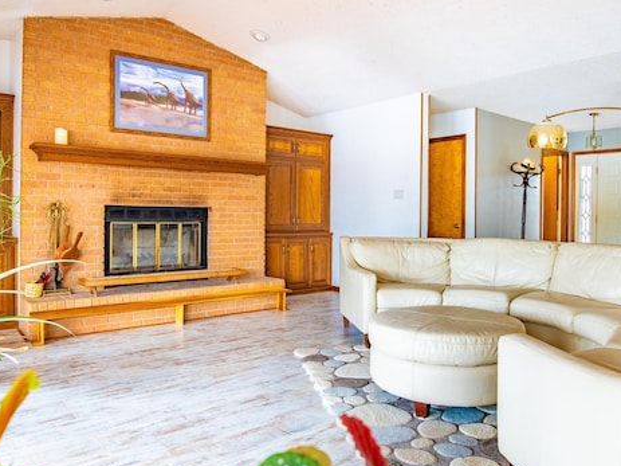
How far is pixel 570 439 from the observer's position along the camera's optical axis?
4.98 ft

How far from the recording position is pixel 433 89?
564cm

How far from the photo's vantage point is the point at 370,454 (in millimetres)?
421

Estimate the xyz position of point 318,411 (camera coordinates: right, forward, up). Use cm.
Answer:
(4, 271, -98)

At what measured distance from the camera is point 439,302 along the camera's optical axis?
395 cm

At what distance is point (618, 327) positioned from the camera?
271 cm

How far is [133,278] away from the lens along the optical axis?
4.75m

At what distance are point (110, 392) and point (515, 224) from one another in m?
5.80

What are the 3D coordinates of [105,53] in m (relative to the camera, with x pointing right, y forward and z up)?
(-1.97, 4.91, 1.72)

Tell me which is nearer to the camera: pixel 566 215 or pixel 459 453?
pixel 459 453

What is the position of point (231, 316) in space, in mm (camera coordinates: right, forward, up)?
(-839, 5323, -887)

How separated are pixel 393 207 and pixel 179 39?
10.1ft

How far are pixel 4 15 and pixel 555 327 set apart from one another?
4953 mm

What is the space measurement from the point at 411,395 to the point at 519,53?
3370 mm

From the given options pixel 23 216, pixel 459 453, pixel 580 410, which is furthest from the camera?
pixel 23 216

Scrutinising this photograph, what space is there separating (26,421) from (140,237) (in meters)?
2.66

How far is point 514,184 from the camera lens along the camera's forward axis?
689 cm

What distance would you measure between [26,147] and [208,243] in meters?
1.94

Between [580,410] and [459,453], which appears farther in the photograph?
[459,453]

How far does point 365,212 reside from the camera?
6625 millimetres

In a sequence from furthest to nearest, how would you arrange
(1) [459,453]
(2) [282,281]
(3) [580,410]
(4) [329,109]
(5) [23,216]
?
(4) [329,109] → (2) [282,281] → (5) [23,216] → (1) [459,453] → (3) [580,410]

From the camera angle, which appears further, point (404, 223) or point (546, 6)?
point (404, 223)

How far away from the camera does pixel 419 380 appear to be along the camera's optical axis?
8.56ft
